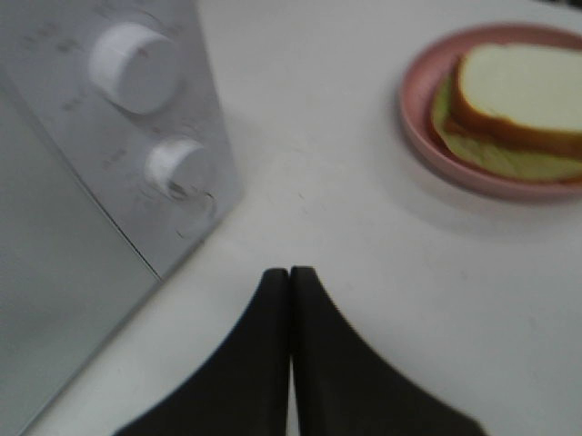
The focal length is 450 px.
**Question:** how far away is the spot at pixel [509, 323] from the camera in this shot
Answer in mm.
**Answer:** 313 millimeters

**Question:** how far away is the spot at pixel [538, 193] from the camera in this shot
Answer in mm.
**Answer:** 336 millimeters

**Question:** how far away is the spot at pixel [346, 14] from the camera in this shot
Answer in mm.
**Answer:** 533 millimeters

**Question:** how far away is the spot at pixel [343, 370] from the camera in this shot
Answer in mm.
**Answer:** 73 millimeters

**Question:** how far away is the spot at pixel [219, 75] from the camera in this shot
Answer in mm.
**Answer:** 502 millimeters

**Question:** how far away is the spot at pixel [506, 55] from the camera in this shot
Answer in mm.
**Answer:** 392 millimeters

